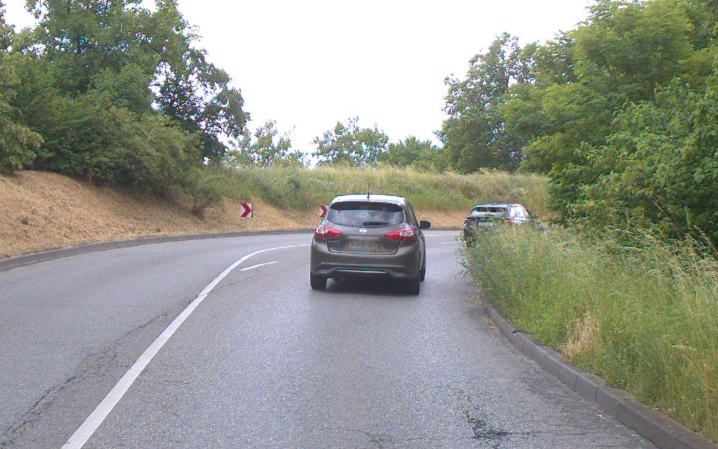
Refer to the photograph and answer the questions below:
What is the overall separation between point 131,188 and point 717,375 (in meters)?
30.5

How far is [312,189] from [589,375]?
40701 mm

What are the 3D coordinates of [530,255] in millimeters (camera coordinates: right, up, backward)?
(2096, -355, -12115)

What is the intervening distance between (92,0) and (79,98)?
4.50 meters

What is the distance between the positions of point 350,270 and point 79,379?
295 inches

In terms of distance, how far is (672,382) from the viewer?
265 inches

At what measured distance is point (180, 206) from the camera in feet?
121

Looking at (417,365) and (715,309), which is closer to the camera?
(715,309)

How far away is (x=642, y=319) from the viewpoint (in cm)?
710

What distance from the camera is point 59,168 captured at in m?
31.3

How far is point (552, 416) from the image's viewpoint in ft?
23.2

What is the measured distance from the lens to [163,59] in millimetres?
40438

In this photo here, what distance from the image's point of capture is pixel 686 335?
6.77m

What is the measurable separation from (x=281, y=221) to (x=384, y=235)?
91.4 feet

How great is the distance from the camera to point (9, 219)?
23.5 meters

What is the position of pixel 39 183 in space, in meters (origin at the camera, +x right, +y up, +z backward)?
(-9.46, 1.13, -28.50)

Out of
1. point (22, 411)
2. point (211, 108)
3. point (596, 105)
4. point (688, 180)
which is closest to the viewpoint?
point (22, 411)

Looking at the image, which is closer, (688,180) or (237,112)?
(688,180)

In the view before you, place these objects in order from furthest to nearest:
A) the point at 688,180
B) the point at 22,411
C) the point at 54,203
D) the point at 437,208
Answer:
1. the point at 437,208
2. the point at 54,203
3. the point at 688,180
4. the point at 22,411

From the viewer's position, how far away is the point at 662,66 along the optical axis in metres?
16.8

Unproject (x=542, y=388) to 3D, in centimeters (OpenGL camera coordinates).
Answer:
(150, -128, -817)

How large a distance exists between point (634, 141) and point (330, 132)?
66212 millimetres

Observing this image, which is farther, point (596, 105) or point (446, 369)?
point (596, 105)
